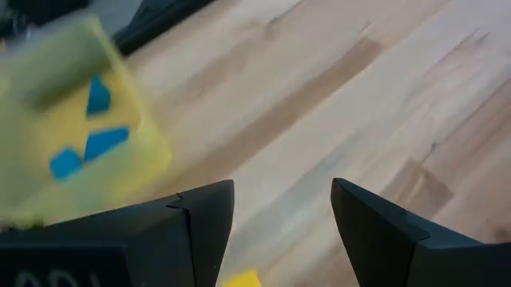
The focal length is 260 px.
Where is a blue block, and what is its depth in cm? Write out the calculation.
Position in the image: (104, 139)
Edge pixels: (86, 150), (125, 127)
Apparent size = sqrt((125 - 86)^2 + (150 - 127)^2) = 45 px
Physical size: about 4.5 cm
Depth = focal length * physical size / apparent size = 260 * 4.5 / 45 = 26.0 cm
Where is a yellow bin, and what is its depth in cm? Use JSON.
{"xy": [46, 74], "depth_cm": 29.5}
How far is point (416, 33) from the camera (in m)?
0.276
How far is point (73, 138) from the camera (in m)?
0.289
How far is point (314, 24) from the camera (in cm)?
30.8
